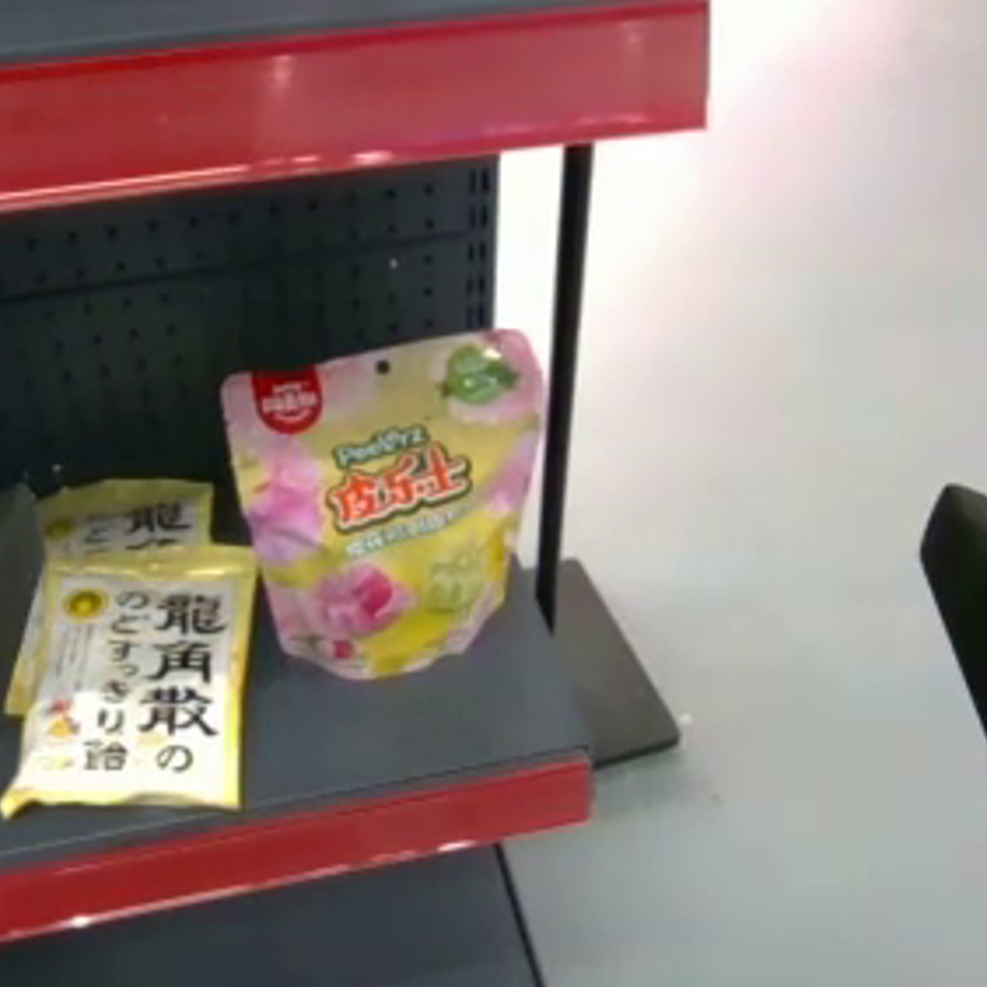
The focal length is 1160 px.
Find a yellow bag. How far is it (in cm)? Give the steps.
Location: (131, 740)
Opposite edges: (39, 674), (242, 690)
Size in the image = sqrt((242 - 39)**2 + (690 - 674)**2) = 204 px
Real size ~ 11.9 cm
Depth = focal length * real size / size in the image = 1160 * 11.9 / 204 = 67.7 cm
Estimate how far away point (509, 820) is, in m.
0.668
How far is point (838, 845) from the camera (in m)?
1.201
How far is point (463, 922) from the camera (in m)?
1.038
